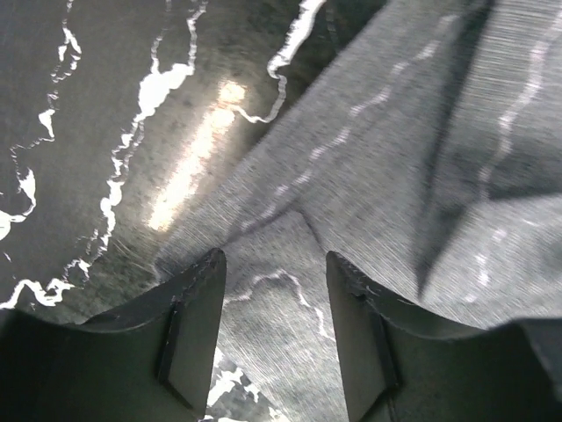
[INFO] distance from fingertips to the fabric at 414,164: 2.8 inches.
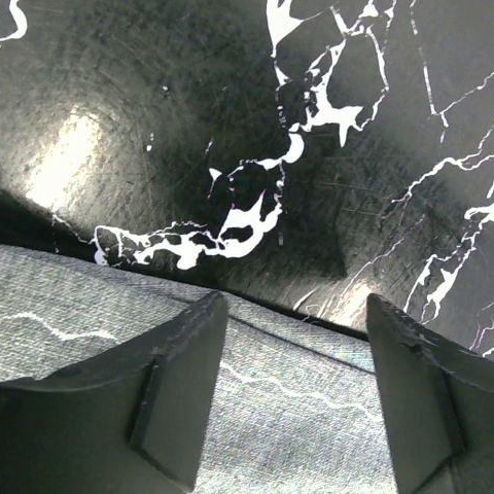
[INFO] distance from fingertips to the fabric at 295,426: 2.5 inches.
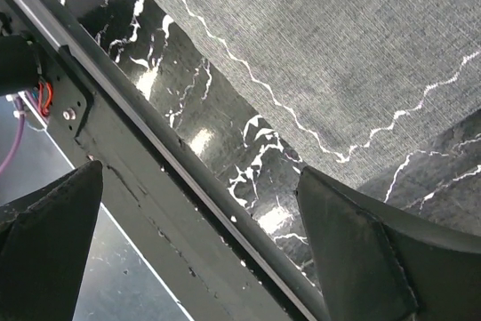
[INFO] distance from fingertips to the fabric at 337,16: 5.0 inches.
